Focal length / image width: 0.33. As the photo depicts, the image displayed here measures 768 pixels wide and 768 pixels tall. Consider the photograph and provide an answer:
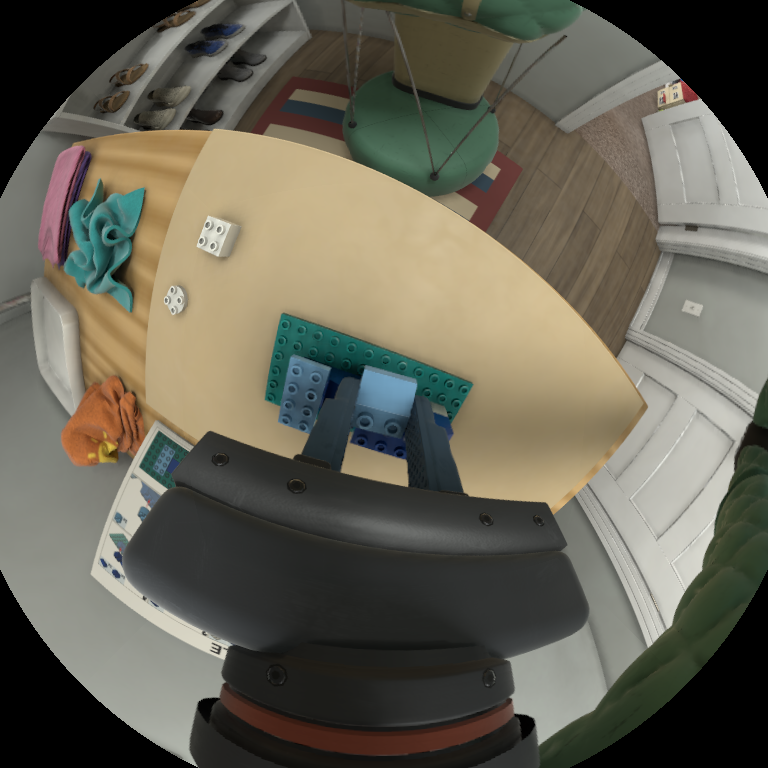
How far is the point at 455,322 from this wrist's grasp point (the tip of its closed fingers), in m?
0.113

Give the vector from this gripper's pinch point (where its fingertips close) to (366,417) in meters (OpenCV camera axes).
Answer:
(-0.009, 0.008, -0.013)

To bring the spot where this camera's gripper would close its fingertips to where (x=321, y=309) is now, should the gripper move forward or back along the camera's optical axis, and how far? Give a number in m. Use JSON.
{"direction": "forward", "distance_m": 0.065}

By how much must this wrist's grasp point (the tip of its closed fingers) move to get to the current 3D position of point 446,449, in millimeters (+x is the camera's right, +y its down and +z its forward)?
(28, 18, -45)

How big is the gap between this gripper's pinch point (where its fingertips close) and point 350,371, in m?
0.091

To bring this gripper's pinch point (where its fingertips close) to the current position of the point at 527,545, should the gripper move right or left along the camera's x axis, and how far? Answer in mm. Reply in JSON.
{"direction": "right", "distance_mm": 39}

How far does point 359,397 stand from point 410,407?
2.9 centimetres

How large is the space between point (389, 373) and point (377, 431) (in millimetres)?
35

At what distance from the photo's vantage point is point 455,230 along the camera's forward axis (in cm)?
18.4

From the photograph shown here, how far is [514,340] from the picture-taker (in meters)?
0.223

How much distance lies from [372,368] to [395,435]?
0.041 meters

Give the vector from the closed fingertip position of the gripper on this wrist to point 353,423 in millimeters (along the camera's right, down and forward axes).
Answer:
(-17, 12, -6)

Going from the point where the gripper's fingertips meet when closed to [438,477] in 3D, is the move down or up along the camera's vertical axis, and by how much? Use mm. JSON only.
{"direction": "down", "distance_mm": 24}

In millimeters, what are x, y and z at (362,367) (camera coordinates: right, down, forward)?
(-20, -15, 233)

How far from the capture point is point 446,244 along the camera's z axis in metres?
0.190

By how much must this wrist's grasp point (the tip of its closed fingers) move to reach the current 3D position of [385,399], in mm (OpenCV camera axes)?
(1, -2, -9)

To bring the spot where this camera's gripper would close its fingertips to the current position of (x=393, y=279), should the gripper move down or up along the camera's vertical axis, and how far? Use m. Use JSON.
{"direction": "up", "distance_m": 0.099}

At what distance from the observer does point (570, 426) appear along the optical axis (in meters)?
0.264

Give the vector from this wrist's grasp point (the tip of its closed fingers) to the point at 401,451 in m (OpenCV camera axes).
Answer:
(0.014, 0.043, 0.048)

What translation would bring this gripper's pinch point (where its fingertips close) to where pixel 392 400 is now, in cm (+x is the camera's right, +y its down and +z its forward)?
(0.5, -0.1, -0.9)
